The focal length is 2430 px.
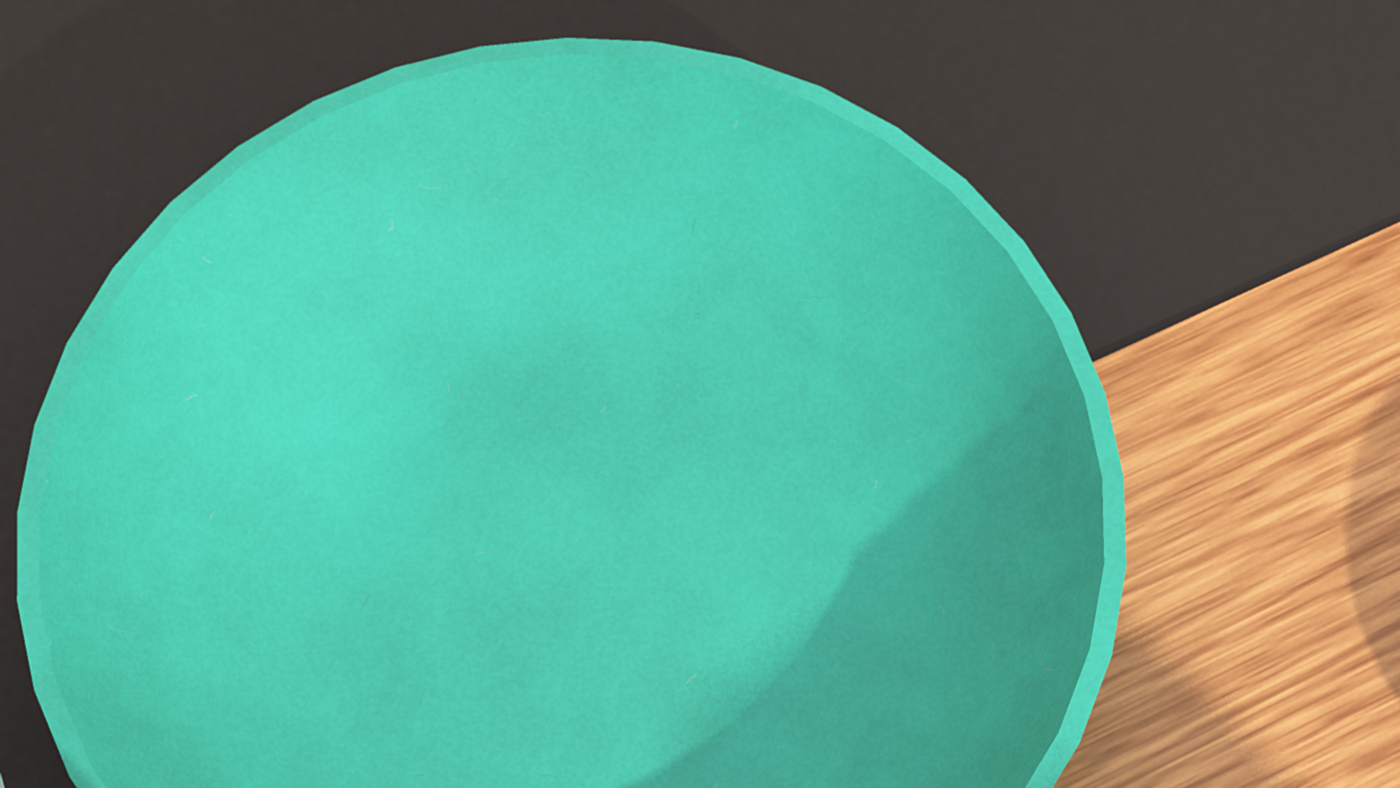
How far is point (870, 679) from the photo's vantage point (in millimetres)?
349

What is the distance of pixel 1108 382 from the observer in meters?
0.378

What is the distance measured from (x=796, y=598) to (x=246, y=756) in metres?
0.082

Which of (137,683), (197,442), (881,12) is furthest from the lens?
(881,12)

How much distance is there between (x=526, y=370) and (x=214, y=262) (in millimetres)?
50

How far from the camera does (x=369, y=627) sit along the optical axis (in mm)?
355

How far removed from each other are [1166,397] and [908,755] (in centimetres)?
7.7

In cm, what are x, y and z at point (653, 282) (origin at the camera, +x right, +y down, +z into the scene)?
(-0.7, -1.7, 37.7)

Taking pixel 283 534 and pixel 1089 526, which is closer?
pixel 1089 526

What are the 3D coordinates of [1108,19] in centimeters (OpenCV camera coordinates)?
(6.9, -6.3, 41.1)

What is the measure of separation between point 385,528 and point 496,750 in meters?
0.039

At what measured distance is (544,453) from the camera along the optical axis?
1.207 ft

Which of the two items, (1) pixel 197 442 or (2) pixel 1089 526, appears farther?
(1) pixel 197 442

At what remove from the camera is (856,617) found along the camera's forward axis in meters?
0.356

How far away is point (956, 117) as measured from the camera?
1.319 ft

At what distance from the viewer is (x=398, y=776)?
1.131 feet

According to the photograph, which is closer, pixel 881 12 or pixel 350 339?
pixel 350 339

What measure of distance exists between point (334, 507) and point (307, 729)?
36mm

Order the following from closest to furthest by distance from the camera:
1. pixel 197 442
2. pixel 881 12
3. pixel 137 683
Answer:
pixel 137 683, pixel 197 442, pixel 881 12

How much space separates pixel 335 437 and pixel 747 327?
0.065 m

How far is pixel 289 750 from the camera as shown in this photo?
1.123ft

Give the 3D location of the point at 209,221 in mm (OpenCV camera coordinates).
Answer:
(-72, -25, 357)

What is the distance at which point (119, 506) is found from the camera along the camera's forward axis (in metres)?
0.345
